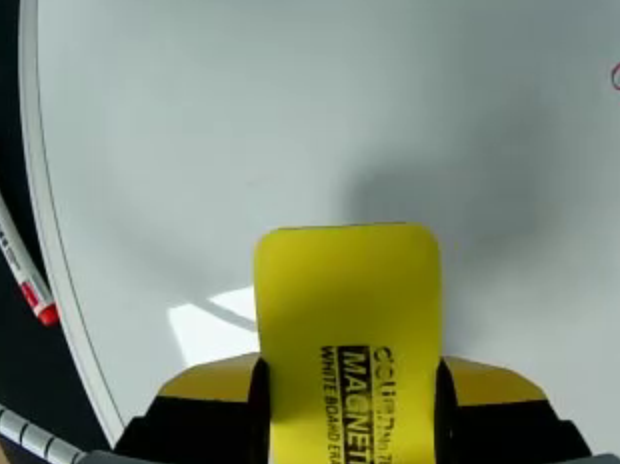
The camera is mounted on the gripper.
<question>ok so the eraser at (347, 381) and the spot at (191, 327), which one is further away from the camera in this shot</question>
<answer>The spot at (191, 327)</answer>
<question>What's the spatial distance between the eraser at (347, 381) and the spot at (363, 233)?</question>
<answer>4.1 centimetres</answer>
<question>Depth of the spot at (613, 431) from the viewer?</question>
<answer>18.4 centimetres</answer>
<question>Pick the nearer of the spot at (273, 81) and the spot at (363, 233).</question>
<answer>The spot at (363, 233)</answer>
